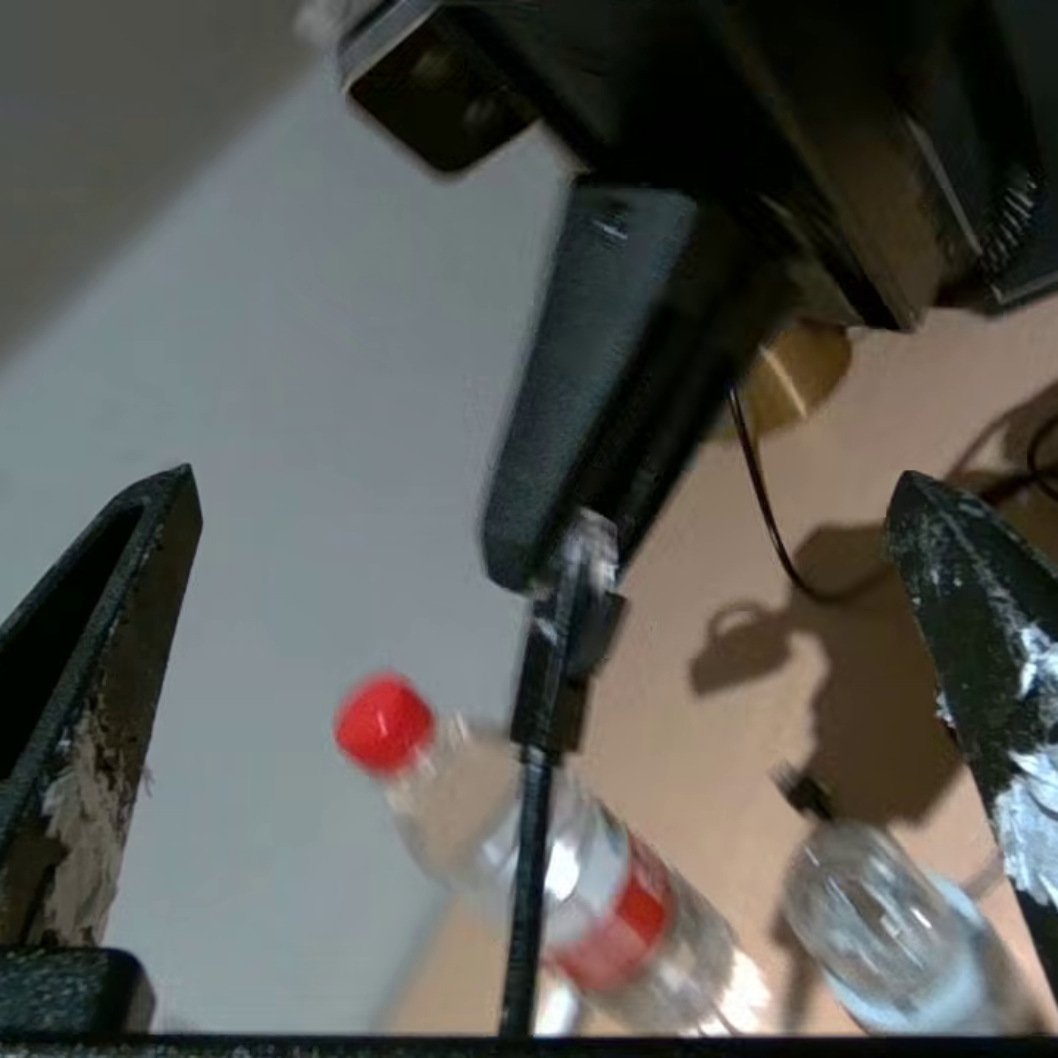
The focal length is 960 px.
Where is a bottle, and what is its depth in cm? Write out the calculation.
Location: (897, 935)
Opposite edges: (833, 991), (970, 900)
Apparent size = √((970 - 833)² + (991 - 900)²) = 164 px
Actual size ≈ 5.9 cm
Distance = focal length · actual size / apparent size = 960 · 5.9 / 164 = 34.5 cm
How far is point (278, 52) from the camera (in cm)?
53.6
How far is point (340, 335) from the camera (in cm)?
54.5
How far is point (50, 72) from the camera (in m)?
0.455
